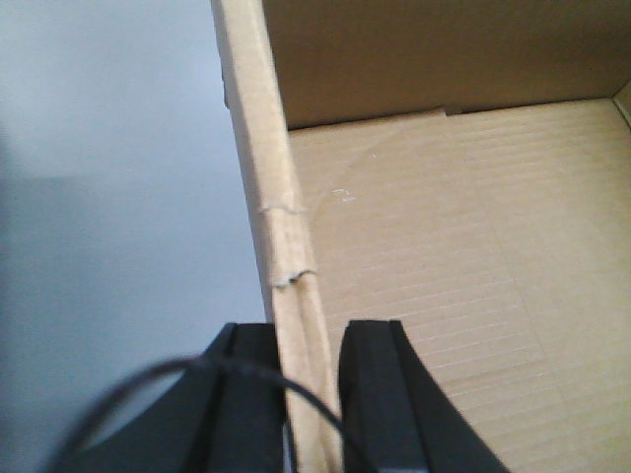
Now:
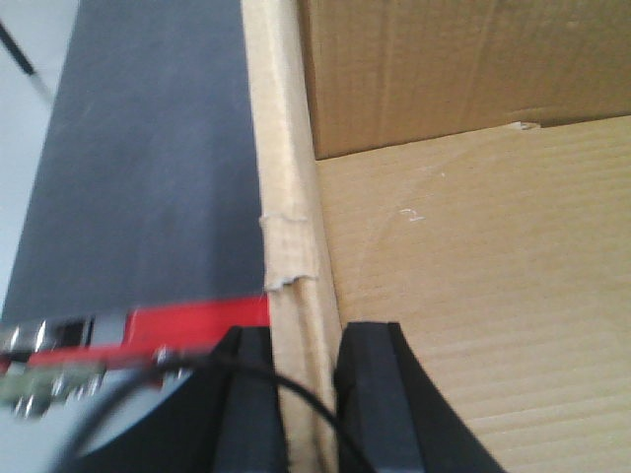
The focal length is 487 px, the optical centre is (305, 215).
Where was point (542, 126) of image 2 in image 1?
[464, 112]
